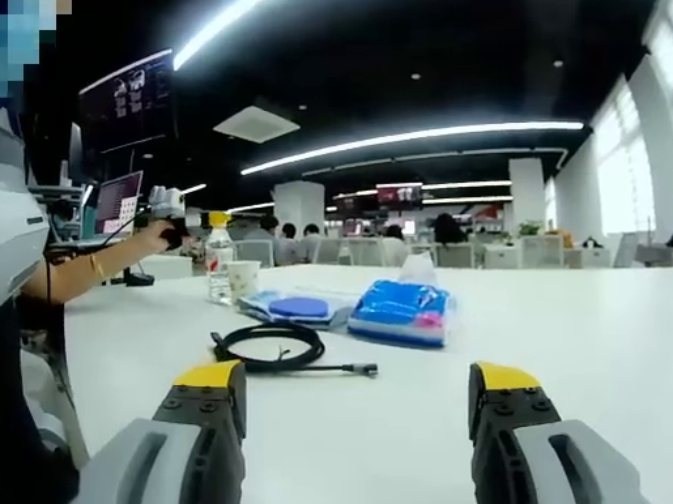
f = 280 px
**Question:** Pixel (557, 139) vs pixel (444, 250): is the first one nearer the camera?
**Answer:** No

**Question:** Tell me the distance between the camera and pixel (444, 285).
**Answer:** 0.76 metres

**Question:** At what distance from the camera does pixel (349, 375) appear?
**Answer:** 0.26 metres

